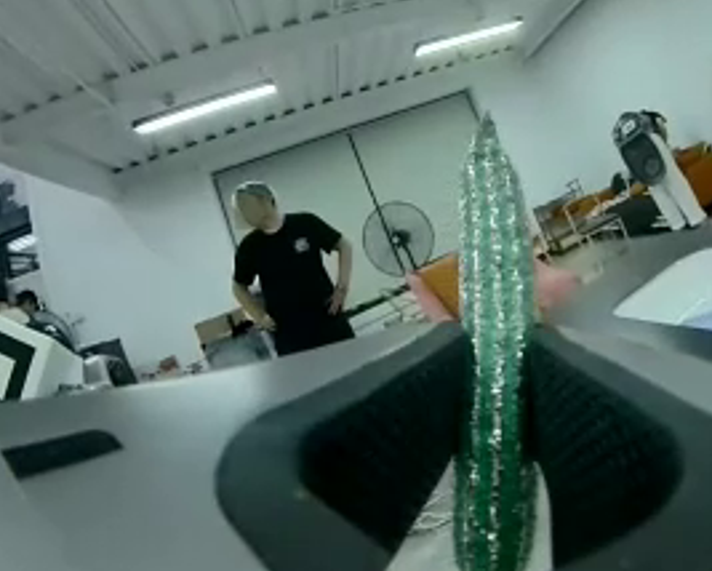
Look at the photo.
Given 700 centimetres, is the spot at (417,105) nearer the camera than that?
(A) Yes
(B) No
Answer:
(A)
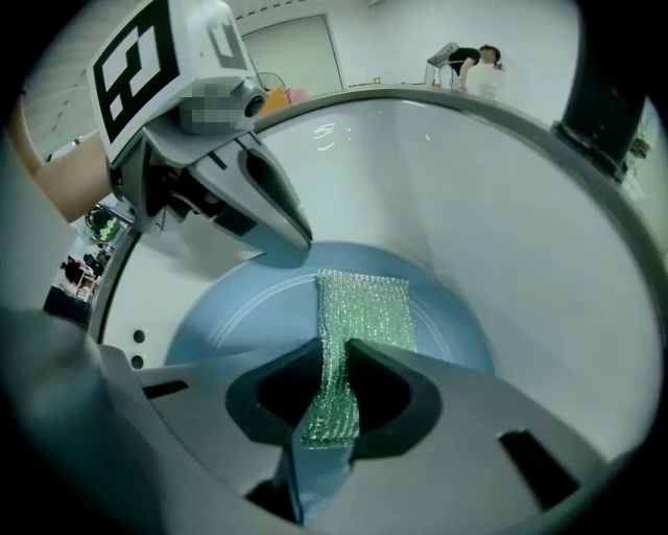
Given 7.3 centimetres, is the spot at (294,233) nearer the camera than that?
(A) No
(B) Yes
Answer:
(A)
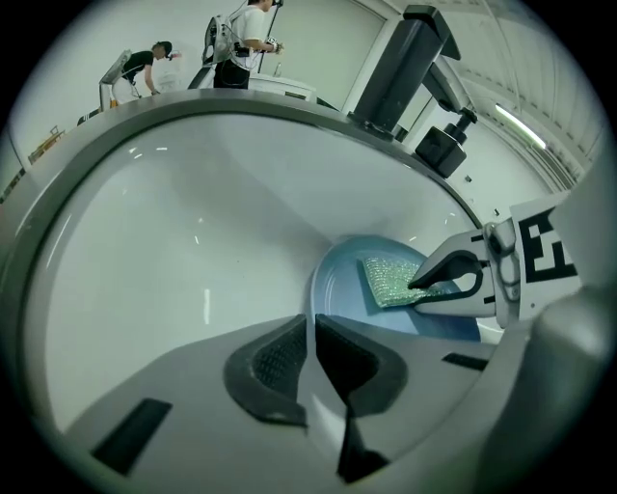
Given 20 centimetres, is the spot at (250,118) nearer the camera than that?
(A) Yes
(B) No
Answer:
(A)
